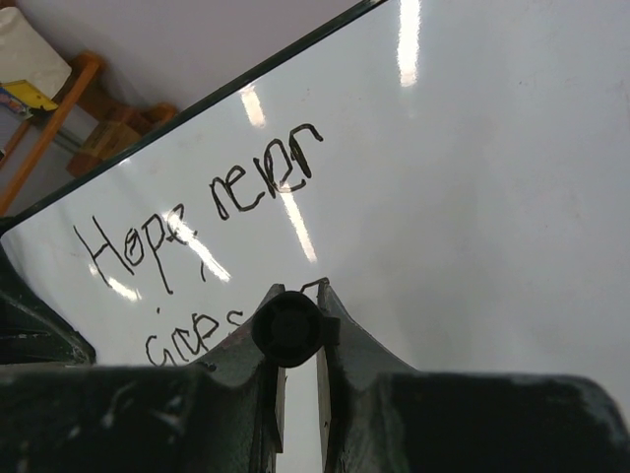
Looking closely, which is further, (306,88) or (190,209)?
(190,209)

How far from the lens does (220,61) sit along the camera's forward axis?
631 mm

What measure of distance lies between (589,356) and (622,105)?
0.387 ft

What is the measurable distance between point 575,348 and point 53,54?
0.774 m

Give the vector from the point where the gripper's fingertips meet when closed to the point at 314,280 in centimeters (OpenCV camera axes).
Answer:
(0.4, 0.3, 7.3)

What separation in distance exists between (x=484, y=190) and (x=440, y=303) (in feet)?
0.205

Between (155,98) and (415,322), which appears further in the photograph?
(155,98)

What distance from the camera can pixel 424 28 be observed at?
0.179 meters

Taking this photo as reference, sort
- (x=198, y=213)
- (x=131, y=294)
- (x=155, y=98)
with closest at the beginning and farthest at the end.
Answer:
1. (x=198, y=213)
2. (x=131, y=294)
3. (x=155, y=98)

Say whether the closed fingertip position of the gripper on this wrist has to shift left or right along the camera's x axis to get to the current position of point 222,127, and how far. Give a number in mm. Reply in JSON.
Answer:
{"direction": "left", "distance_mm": 48}

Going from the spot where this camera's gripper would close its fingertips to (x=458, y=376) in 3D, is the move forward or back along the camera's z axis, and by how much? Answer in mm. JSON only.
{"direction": "back", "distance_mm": 115}

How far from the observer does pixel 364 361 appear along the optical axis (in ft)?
0.267

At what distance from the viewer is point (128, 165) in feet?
0.778

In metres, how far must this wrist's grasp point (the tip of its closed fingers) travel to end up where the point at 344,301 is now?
0.076

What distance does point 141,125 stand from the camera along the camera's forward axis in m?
0.707

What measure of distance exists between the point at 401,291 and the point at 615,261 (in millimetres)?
101

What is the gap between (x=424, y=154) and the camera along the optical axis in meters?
0.192

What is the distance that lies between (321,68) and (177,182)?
107 millimetres

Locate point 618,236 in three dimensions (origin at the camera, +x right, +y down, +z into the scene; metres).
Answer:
(0.140, -0.001, 0.176)

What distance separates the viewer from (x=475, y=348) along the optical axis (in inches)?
8.07

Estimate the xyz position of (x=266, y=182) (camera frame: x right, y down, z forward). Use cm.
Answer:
(-2.7, -3.2, 21.8)

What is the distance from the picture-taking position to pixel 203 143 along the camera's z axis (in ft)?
0.728

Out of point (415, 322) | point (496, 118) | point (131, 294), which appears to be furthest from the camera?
point (131, 294)

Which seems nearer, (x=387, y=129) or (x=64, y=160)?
(x=387, y=129)

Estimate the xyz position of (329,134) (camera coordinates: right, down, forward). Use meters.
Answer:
(0.008, -0.055, 0.202)

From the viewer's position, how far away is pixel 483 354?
0.204 m
